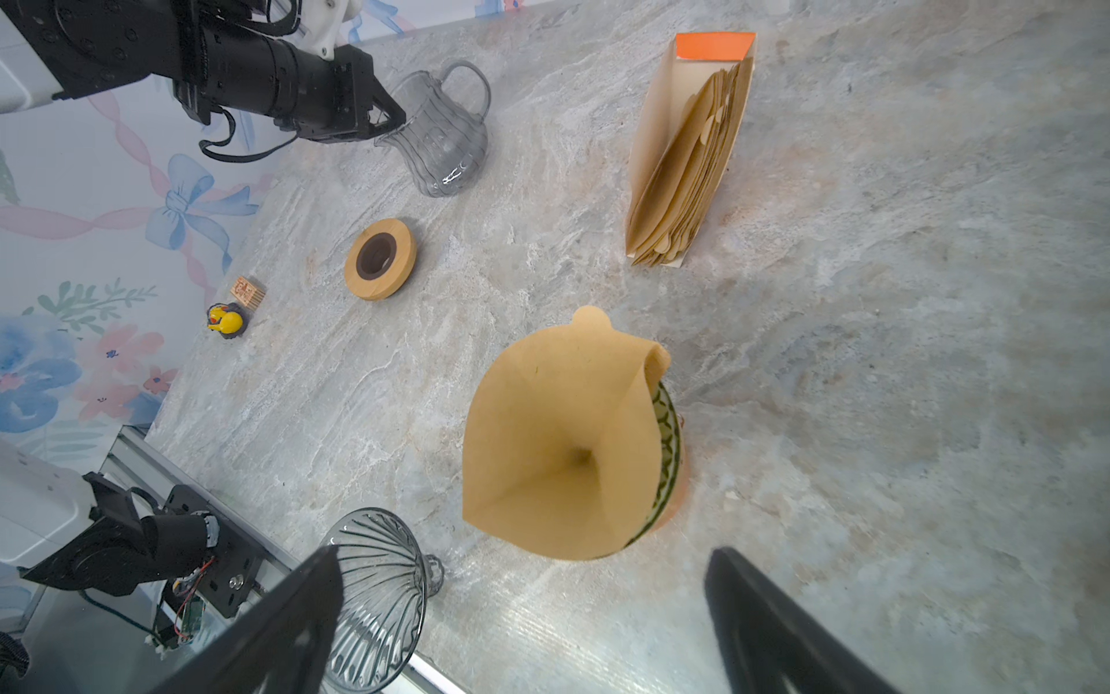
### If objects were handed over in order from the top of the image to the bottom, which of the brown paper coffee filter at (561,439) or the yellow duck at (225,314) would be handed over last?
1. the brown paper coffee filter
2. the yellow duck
1

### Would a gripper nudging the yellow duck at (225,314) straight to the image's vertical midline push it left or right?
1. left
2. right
2

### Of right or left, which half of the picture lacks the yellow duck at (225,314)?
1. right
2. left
1

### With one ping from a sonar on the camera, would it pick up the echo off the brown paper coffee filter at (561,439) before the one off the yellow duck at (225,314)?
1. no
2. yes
2

